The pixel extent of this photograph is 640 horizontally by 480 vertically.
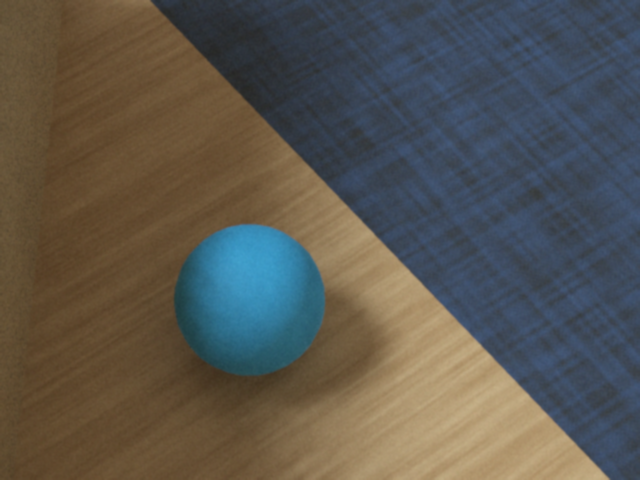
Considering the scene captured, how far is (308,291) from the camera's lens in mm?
569

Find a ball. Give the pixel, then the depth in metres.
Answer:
(249,300), 0.558 metres

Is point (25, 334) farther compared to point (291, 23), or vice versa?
point (291, 23)

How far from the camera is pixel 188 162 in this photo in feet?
2.16

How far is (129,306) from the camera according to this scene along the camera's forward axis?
618mm

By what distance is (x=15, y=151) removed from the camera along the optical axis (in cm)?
58.3

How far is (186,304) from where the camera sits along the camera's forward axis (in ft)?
1.87

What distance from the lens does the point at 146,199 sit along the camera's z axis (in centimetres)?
64.7

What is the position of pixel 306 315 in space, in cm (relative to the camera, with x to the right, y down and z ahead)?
(-0.5, 2.8, 56.9)

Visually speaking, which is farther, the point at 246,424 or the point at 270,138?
the point at 270,138

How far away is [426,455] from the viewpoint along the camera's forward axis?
582mm

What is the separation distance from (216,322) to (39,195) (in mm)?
120

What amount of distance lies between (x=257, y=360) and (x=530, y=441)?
0.11 metres

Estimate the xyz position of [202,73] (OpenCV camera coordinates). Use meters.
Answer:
(-0.052, -0.073, 0.687)

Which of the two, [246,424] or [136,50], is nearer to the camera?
[246,424]

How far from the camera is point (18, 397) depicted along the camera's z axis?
1.923 ft

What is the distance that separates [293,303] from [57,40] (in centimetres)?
20.1

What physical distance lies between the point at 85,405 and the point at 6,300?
56 millimetres
